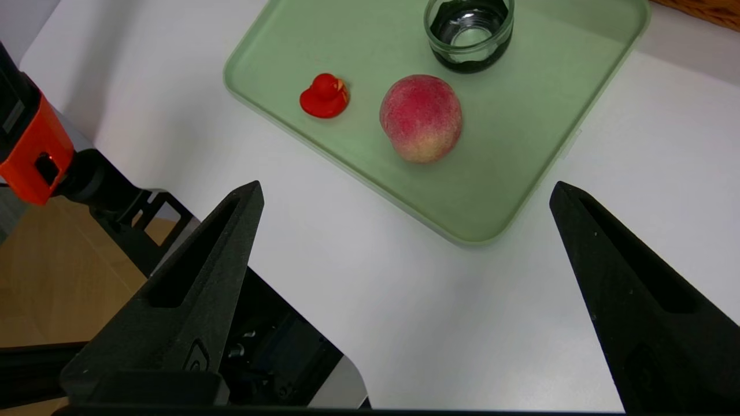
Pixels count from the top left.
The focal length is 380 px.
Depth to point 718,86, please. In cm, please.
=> 30.0 cm.
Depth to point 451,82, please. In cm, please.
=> 37.0 cm.
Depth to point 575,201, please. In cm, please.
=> 10.0 cm.
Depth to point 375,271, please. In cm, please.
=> 35.2 cm.
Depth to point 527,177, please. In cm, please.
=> 32.8 cm.
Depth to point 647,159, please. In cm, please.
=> 30.3 cm.
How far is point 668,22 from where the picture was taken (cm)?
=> 32.3 cm.
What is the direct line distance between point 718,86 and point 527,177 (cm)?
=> 16.2 cm.
